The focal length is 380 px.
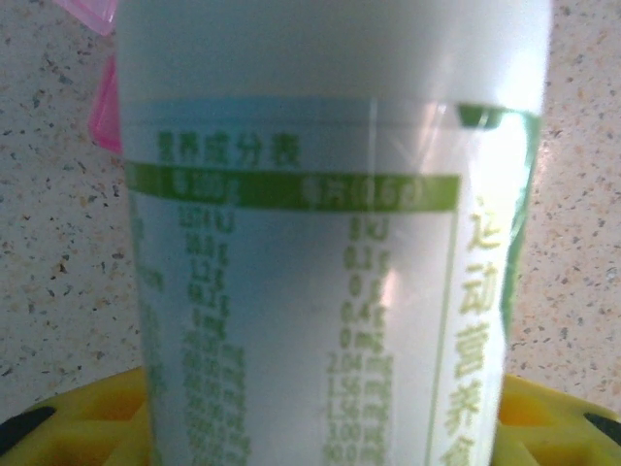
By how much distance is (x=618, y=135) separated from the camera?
0.145 m

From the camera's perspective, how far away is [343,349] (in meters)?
0.041

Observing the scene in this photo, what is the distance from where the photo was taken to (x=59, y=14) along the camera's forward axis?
0.124 metres

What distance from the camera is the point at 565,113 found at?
0.143 m

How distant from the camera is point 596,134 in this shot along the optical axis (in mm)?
144

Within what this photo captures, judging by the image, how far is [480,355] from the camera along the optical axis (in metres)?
0.047

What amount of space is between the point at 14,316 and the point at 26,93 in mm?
75

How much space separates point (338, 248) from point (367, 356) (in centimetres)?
1.2

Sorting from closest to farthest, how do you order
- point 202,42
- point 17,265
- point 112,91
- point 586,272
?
point 202,42
point 112,91
point 17,265
point 586,272

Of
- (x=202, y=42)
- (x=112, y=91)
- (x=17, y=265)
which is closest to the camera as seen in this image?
(x=202, y=42)

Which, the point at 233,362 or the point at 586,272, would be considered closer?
the point at 233,362

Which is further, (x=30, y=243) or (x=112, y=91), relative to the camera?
(x=30, y=243)

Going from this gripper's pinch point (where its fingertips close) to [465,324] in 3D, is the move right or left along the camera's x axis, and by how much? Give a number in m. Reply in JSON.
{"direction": "right", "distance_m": 0.017}

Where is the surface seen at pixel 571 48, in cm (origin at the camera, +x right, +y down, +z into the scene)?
(9.9, -7.0, 14.2)

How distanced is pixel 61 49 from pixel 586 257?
205 millimetres

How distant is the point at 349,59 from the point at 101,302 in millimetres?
126

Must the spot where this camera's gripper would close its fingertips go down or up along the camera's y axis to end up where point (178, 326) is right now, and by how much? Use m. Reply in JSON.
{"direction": "up", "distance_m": 0.023}

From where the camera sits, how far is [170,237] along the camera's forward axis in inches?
1.79

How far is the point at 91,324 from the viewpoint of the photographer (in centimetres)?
13.0

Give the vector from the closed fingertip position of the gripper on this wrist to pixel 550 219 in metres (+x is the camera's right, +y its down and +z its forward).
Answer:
(0.091, -0.039, 0.051)

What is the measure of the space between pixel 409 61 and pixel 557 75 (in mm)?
139

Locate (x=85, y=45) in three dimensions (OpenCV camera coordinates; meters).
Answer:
(-0.075, -0.063, 0.126)

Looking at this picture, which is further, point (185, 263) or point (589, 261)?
point (589, 261)

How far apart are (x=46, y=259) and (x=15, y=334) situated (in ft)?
0.090

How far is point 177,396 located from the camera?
1.88 inches

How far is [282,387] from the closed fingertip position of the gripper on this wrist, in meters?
0.054

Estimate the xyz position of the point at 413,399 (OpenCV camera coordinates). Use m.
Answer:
(0.012, 0.019, 0.043)
